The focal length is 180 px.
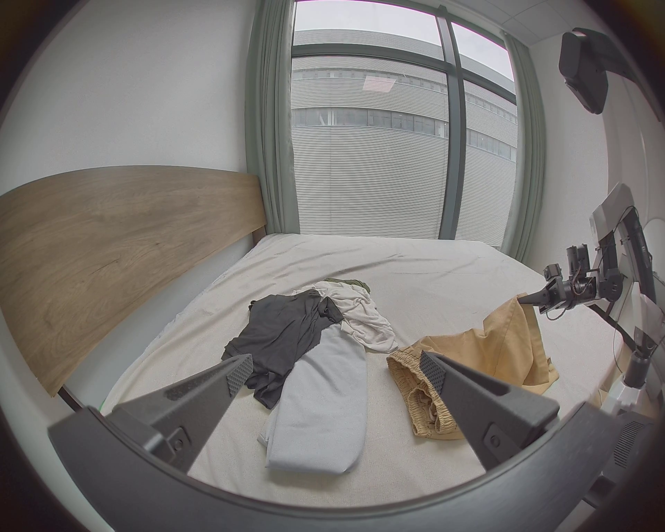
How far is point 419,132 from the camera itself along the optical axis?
47.66 inches

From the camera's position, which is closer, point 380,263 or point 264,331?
point 264,331

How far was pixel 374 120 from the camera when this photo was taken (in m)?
1.186

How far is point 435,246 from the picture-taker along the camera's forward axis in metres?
1.198

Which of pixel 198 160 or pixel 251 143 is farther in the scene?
pixel 251 143

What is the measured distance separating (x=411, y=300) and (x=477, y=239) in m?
1.482

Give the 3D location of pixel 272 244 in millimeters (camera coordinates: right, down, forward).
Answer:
(-392, -143, 1129)

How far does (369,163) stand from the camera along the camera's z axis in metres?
1.330

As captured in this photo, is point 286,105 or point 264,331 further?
point 286,105

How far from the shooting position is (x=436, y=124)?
1.168 meters

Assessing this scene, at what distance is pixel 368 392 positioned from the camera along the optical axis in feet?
1.013

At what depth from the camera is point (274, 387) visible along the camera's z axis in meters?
0.287

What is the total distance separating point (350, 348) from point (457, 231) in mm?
1610

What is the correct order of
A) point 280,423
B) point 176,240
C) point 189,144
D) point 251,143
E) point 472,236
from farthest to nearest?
1. point 472,236
2. point 251,143
3. point 189,144
4. point 176,240
5. point 280,423

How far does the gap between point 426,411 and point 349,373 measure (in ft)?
0.564

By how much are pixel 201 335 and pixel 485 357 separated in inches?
28.20

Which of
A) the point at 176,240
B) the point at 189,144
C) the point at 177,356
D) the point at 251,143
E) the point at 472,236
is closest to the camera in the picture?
the point at 177,356

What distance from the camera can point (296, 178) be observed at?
136.5 centimetres

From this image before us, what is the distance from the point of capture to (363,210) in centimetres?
146.9

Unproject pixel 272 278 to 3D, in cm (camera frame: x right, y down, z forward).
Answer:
(-24.6, 5.2, 71.8)

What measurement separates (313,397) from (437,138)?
1.910 metres

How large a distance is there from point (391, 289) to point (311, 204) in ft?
3.473

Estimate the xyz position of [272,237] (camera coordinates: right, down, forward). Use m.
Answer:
(-0.445, -0.219, 1.293)
